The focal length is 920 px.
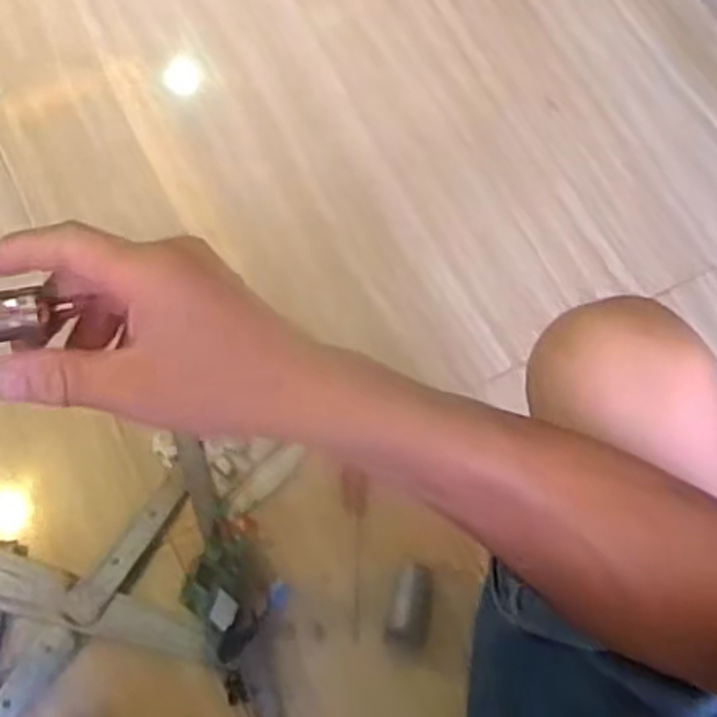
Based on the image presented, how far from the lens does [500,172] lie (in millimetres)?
990

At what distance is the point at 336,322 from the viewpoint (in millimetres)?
886

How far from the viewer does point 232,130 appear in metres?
0.97

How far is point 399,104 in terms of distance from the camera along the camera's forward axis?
99.8 centimetres

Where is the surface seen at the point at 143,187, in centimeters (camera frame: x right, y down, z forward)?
(-22.1, -17.6, 93.8)

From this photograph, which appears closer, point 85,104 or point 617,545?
point 617,545

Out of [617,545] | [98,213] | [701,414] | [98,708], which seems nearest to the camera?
[617,545]

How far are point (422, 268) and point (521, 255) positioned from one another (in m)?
0.11

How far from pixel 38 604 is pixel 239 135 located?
0.50 meters

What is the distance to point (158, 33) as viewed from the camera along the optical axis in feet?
3.30

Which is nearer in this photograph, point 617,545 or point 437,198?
point 617,545

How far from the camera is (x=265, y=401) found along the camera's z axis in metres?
0.37

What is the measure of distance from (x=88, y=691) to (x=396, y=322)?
0.42 m

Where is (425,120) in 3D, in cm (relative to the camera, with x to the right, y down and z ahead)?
(7.4, -26.1, 99.8)

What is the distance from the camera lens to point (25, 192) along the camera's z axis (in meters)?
0.93

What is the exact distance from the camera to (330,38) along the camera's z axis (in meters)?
1.02

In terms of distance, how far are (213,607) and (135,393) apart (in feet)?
1.56

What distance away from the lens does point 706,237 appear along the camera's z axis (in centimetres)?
96.2

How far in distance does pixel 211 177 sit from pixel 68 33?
23.9 cm

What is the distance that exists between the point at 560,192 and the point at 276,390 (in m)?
0.69

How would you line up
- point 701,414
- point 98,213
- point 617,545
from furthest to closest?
point 98,213 → point 701,414 → point 617,545

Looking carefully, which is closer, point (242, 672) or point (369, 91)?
point (242, 672)

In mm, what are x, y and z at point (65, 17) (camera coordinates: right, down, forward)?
(-323, -377, 997)
